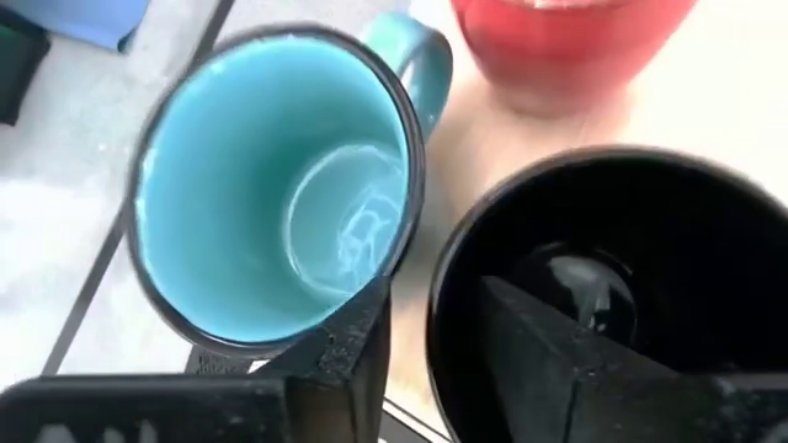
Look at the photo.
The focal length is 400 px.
if the hand moves 10 cm straight ahead, does it still fall short of the teal mug at pixel <272, 196>
=> Nope
which direction should the robot hand go, and how much, to face the teal mug at pixel <272, 196> straight on
Use cm.
=> 6.3 cm to the left, then 1.0 cm up
